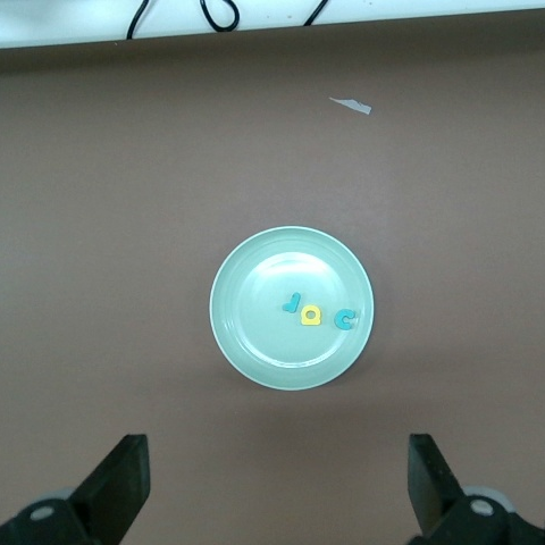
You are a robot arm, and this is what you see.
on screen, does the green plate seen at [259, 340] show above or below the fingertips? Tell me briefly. The green plate seen at [259, 340] appears above the fingertips in the picture.
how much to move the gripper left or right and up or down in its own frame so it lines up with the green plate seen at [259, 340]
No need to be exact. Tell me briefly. Go 5 centimeters left and 5 centimeters down.
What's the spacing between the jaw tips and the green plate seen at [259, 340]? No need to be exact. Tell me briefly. approx 38 centimeters
